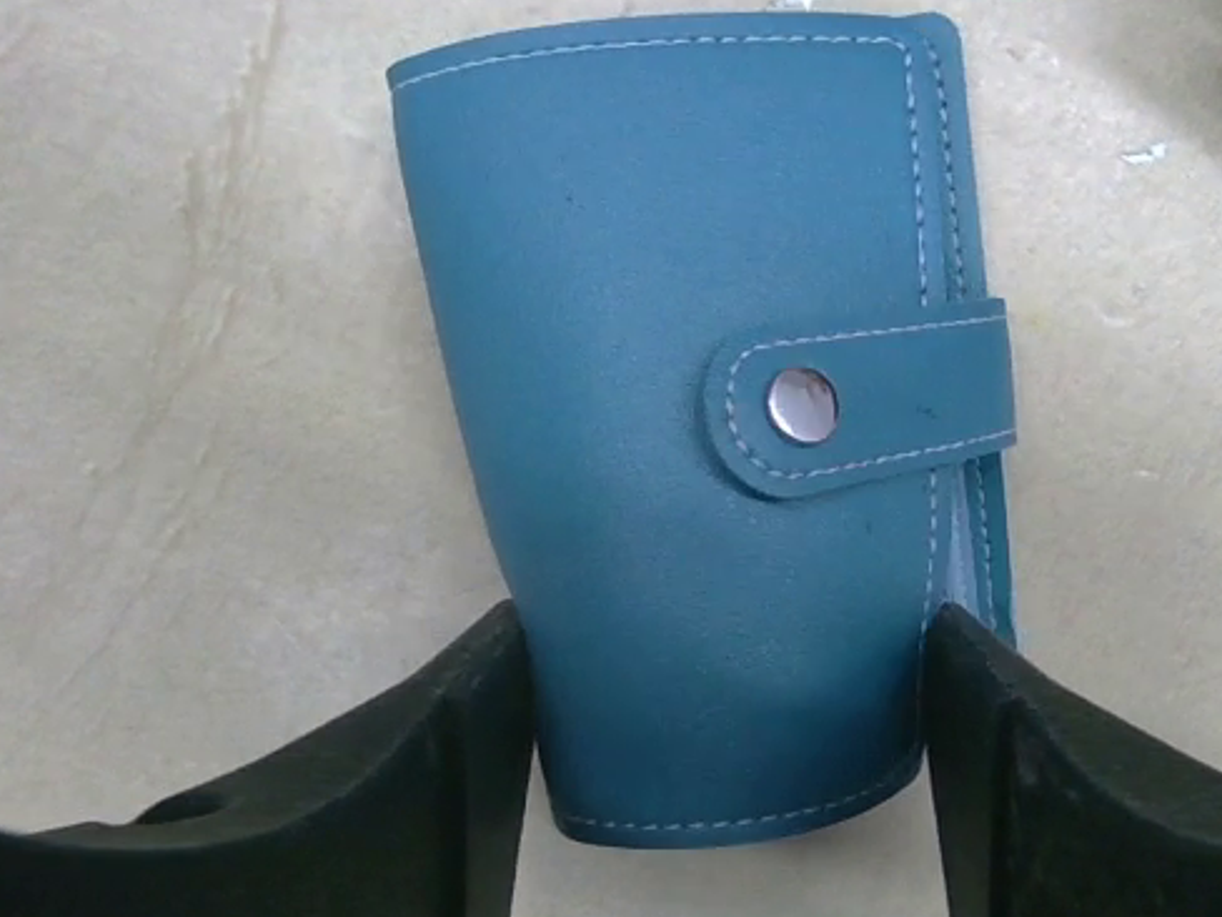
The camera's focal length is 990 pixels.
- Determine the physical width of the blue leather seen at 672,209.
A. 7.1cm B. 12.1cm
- A.
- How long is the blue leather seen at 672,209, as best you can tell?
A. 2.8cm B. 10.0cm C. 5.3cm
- B.
